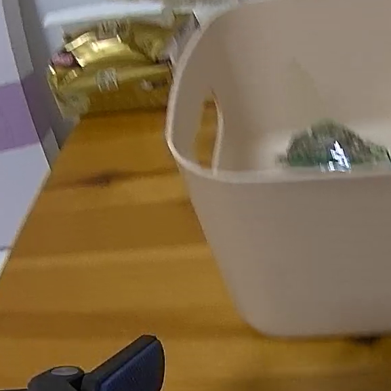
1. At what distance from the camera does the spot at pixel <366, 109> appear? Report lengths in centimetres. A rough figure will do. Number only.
35
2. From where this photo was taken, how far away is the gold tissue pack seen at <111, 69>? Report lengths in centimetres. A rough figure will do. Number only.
47
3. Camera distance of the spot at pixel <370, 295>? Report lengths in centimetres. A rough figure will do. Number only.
20
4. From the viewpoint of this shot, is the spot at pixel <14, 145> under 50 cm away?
nope
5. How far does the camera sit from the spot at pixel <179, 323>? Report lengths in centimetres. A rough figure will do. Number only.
28
